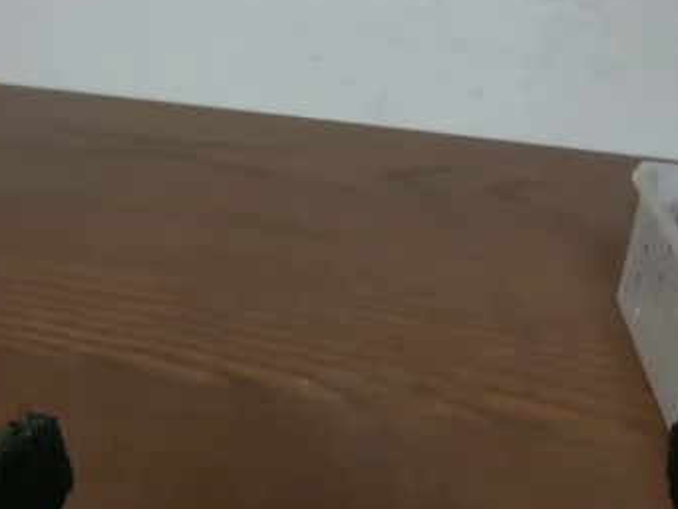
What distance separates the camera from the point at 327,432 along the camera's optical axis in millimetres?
313

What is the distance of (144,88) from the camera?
2.105 ft

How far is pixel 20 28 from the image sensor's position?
0.629 meters

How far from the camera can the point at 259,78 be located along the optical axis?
61.5 centimetres

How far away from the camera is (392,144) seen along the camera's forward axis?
587 millimetres

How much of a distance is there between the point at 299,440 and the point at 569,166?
0.385 m

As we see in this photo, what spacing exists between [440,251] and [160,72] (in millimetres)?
352

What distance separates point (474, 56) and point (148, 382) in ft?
1.315

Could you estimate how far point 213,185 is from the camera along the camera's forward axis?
1.657ft

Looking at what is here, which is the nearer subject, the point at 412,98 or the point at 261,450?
the point at 261,450

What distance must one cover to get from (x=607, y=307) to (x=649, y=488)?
0.444 feet

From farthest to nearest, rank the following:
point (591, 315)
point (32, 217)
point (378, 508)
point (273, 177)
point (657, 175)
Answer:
point (273, 177)
point (32, 217)
point (591, 315)
point (657, 175)
point (378, 508)

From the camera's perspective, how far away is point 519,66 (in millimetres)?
565

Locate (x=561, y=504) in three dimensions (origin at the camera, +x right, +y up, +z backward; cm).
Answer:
(9.9, -11.0, -28.7)

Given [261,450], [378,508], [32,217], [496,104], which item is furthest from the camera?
[496,104]

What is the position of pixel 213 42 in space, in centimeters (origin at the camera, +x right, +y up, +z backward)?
(-11.7, 20.0, -60.2)

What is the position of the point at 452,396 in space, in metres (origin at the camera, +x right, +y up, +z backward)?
(0.059, -0.073, -0.337)

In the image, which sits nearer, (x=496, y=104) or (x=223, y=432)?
(x=223, y=432)

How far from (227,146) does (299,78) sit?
0.333 ft

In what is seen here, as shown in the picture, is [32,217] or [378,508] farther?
[32,217]

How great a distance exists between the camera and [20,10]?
61.8cm

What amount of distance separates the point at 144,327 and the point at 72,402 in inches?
2.36

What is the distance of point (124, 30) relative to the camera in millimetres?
611
